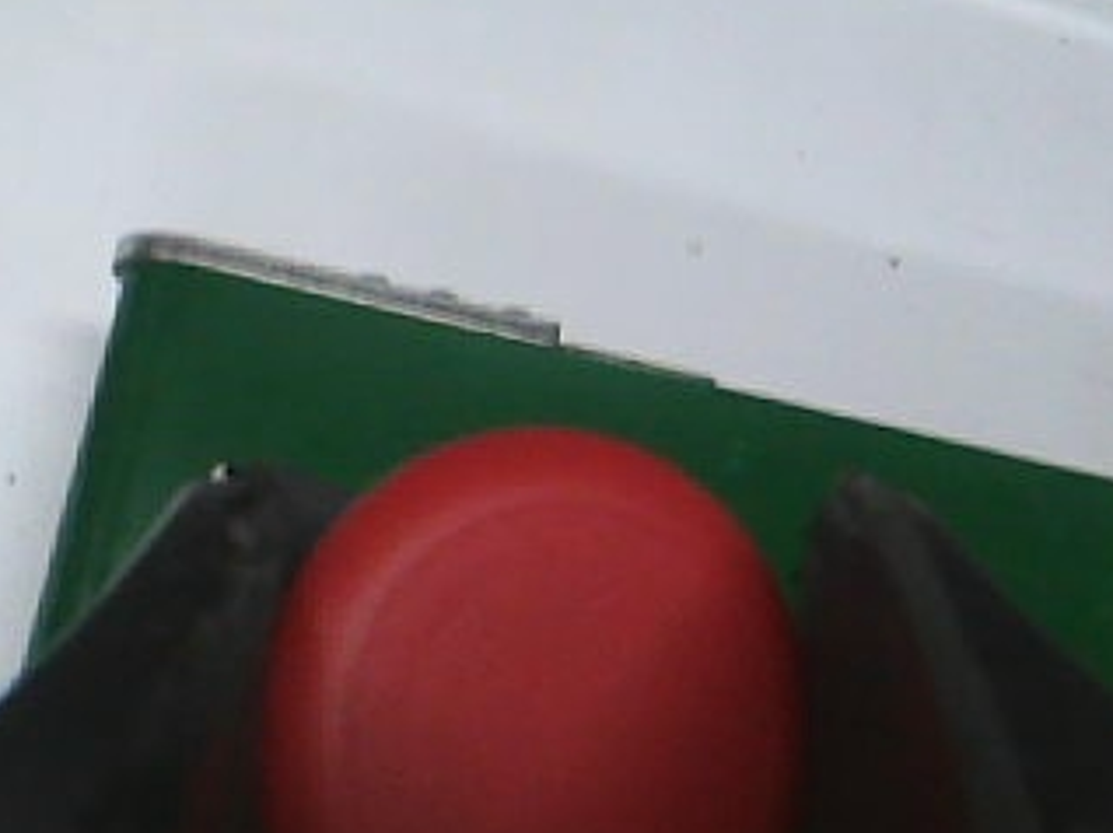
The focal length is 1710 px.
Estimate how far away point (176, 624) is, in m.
0.097
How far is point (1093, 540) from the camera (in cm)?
33.6
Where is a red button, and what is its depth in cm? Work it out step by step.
Pixel: (530, 719)
Edges: (264, 743), (799, 743)
Size in pixels = 799 - 264 = 535 px
True size: about 3.5 cm
Depth = focal length * true size / size in pixels = 1710 * 3.5 / 535 = 11.2 cm
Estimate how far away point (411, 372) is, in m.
0.304
